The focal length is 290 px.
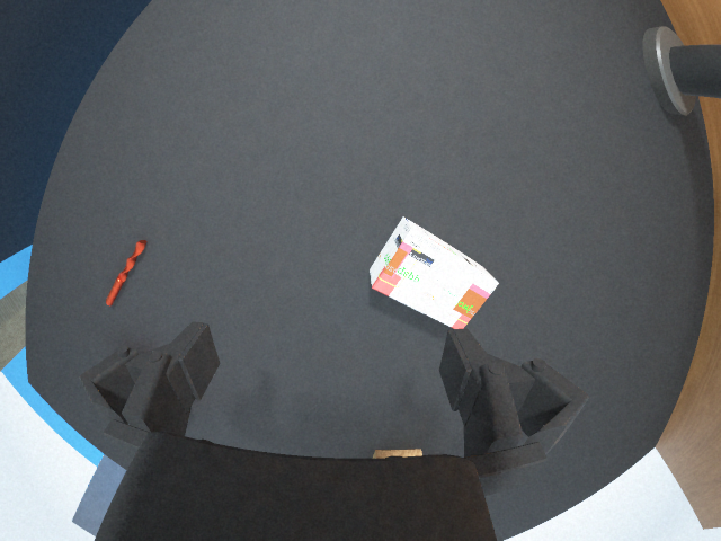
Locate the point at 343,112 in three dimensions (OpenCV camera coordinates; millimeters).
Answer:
(-10, -90, 146)

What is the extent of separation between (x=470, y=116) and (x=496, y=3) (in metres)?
0.09

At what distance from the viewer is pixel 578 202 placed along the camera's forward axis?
0.17 meters

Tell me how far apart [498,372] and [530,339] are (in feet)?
0.64

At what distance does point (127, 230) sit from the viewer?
0.546 feet

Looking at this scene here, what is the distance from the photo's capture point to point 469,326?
210mm

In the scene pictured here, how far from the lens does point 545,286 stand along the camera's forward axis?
0.651 ft

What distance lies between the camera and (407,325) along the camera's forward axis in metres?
0.21

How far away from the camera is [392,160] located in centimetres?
15.8

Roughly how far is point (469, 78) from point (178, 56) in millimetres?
184

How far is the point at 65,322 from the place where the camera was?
0.662ft

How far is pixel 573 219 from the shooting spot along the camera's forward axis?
0.575 feet

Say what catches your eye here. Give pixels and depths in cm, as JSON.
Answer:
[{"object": "box", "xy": [430, 276], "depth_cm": 16.0}]

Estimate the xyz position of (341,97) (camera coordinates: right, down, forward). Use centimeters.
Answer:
(-1.1, -9.8, 14.2)

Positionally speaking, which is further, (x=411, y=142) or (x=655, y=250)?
(x=655, y=250)

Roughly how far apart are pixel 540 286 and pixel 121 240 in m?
0.34

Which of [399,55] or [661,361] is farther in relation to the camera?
[661,361]

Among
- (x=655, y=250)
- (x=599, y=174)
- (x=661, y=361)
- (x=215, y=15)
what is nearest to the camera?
(x=215, y=15)
